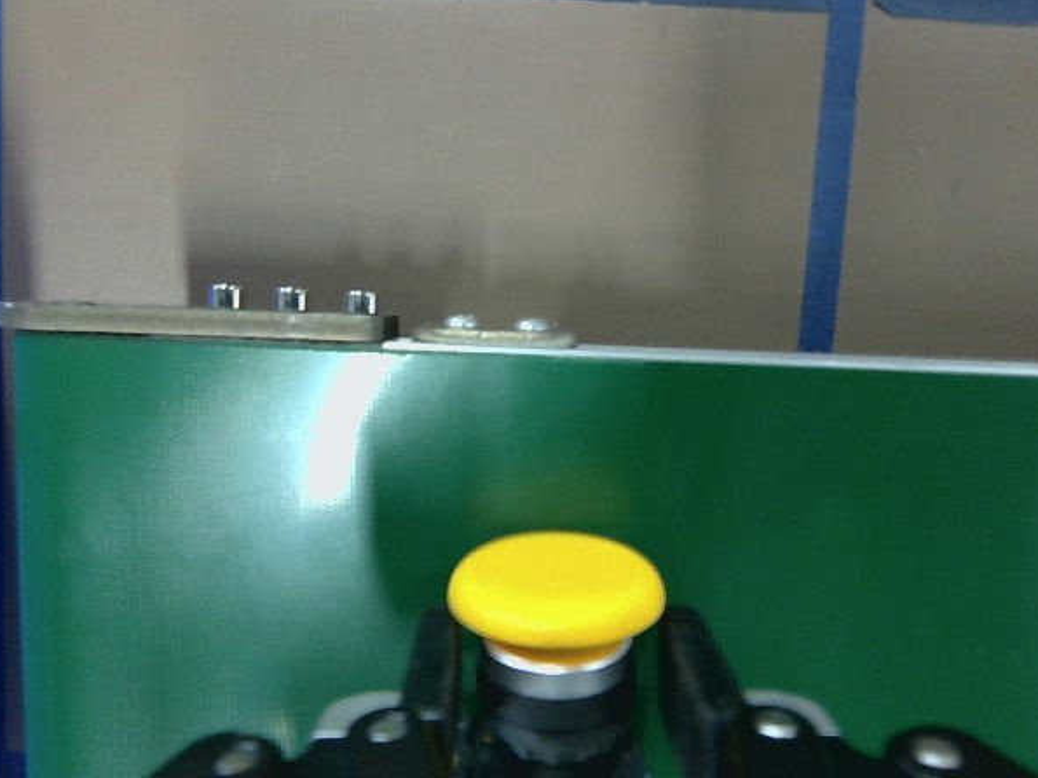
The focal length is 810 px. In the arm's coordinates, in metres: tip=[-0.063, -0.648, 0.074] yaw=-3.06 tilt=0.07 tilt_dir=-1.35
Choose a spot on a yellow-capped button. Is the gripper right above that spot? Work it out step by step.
Yellow-capped button: pixel (555, 581)
Spot straight below the gripper: (571, 652)
Gap right in the picture ≈ -0.004 m
Gap up in the picture ≈ 0.018 m
Picture right, in the arm's axes = (cos(yaw), sin(yaw)) = (cos(-3.06), sin(-3.06)) = (-0.997, -0.082)
Picture up, in the arm's axes = (-sin(yaw), cos(yaw)) = (0.082, -0.997)
Move = gap right × picture right + gap up × picture up = -0.004 × (-0.997, -0.082) + 0.018 × (0.082, -0.997) = (0.005, -0.018) m
New position = tip + move = (-0.063, -0.648) + (0.005, -0.018) = (-0.058, -0.666) m
Distance to move = √(0.005² + (-0.018)²) = 0.019 m
Lined up (within 0.02 m)? 0.019 < 0.02, so yes
